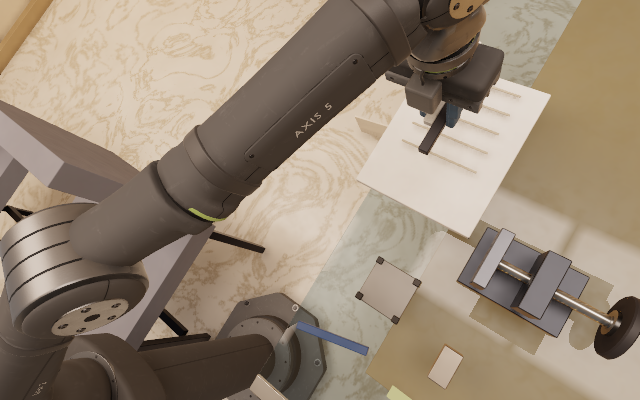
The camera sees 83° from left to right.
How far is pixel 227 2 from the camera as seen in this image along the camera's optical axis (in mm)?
2065

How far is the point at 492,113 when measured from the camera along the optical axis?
0.623 metres

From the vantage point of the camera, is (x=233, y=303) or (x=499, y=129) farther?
(x=233, y=303)

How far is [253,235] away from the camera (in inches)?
63.54

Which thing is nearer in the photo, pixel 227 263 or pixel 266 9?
pixel 227 263

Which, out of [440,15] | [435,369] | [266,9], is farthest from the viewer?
[266,9]

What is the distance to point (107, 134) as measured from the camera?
2078 mm

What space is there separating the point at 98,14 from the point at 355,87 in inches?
112.57

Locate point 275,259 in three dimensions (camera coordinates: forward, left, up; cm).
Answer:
(155.0, 19.2, -25.6)

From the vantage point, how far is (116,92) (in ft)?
7.057

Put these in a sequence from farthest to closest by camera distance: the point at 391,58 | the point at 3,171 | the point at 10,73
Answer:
1. the point at 10,73
2. the point at 3,171
3. the point at 391,58

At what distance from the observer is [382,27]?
0.246m

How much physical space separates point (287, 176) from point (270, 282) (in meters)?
0.475

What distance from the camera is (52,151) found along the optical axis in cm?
73.9

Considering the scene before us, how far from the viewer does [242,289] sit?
156.0 cm

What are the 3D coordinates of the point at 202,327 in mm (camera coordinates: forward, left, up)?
(1570, 513, -556)

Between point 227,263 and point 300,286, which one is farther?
point 227,263

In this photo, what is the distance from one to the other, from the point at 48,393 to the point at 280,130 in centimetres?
47.2

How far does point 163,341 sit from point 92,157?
708 mm

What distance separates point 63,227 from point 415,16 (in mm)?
325

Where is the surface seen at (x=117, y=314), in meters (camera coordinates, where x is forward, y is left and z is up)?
(0.338, 0.190, -0.107)

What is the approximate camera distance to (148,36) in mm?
2198

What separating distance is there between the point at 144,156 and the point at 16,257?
1.816 metres
